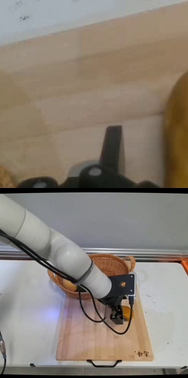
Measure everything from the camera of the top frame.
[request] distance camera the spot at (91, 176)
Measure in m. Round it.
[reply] 0.13 metres
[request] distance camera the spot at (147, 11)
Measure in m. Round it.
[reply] 0.29 metres
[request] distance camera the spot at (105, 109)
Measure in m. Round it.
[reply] 0.28 metres
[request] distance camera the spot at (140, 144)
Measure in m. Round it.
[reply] 0.27 metres
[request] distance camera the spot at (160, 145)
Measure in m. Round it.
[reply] 0.27 metres
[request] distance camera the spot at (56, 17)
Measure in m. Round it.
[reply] 0.31 metres
